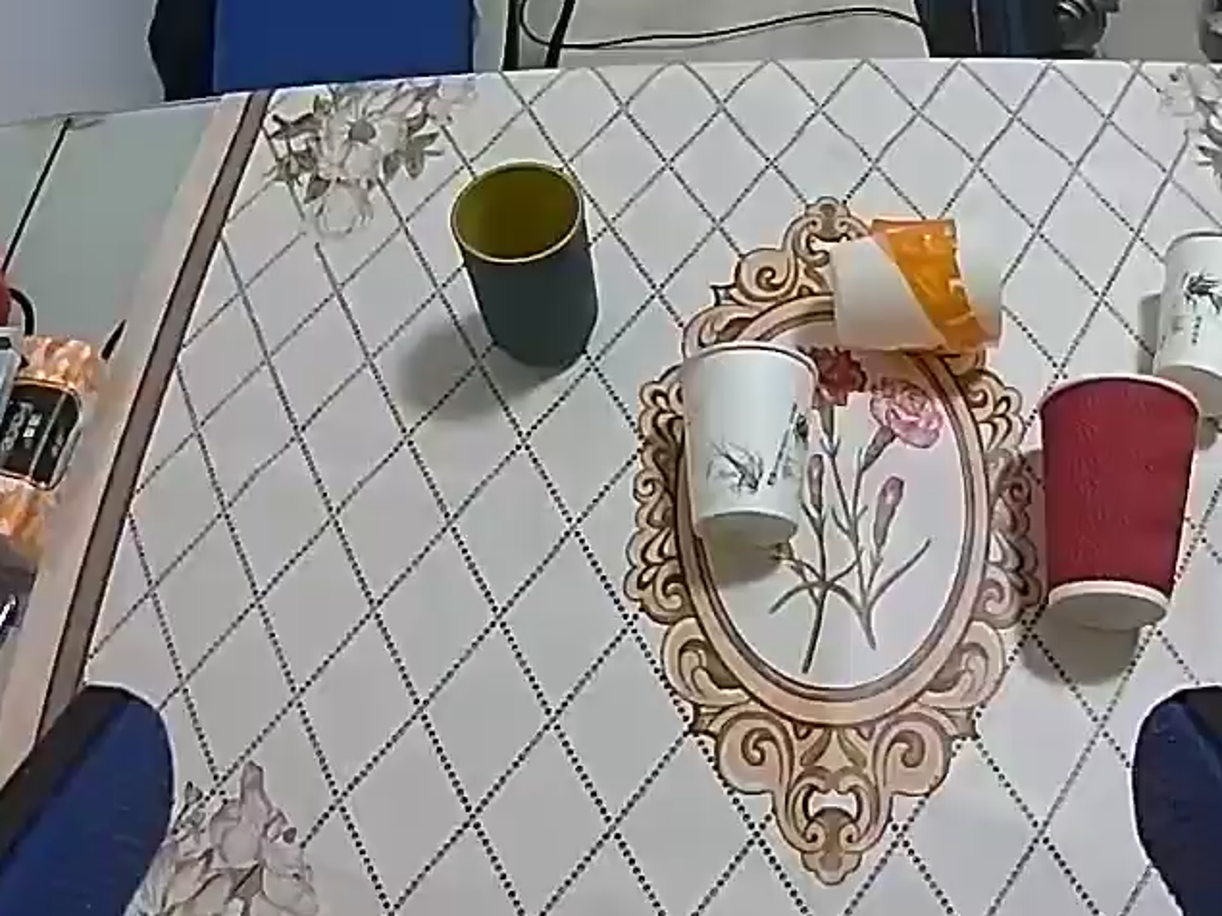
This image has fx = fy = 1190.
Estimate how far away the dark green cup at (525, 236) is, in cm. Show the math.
True size ≈ 12.1 cm
Opposite edges: (503, 167), (567, 365)
Size in pixels = √((567 − 503)² + (365 − 167)²) = 208 px
Distance from the camera = focal length × true size ÷ size in pixels = 1190 × 12.1 ÷ 208 = 69.2 cm
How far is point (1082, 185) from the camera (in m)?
0.745
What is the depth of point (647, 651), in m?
0.587
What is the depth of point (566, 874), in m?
0.522
